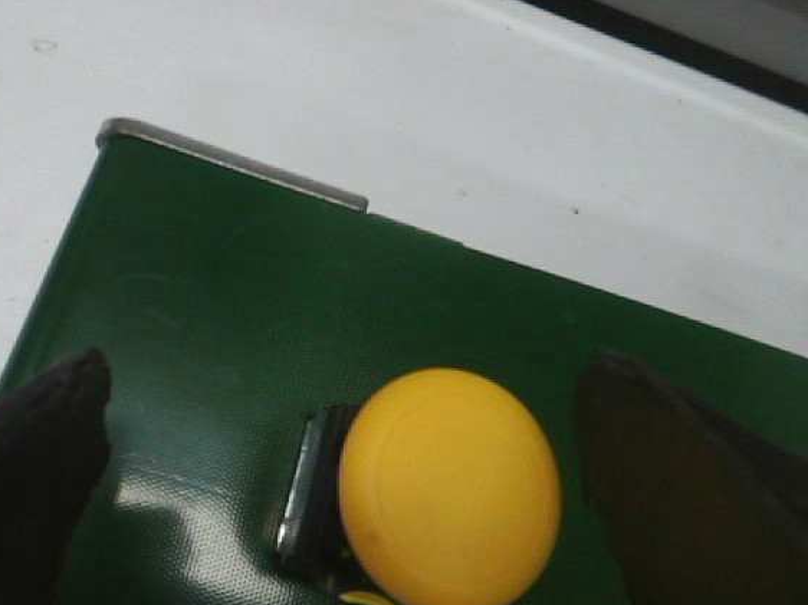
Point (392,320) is 2.7 inches above the table.
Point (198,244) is 2.7 inches above the table.
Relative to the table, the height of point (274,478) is 2.6 inches.
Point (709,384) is 2.7 inches above the table.
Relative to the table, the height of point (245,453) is 2.6 inches.
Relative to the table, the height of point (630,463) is 6.3 inches.
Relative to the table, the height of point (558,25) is 0.0 inches.
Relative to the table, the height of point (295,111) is 0.0 inches.
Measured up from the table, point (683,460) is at 6.8 inches.
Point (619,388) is 6.3 inches above the table.
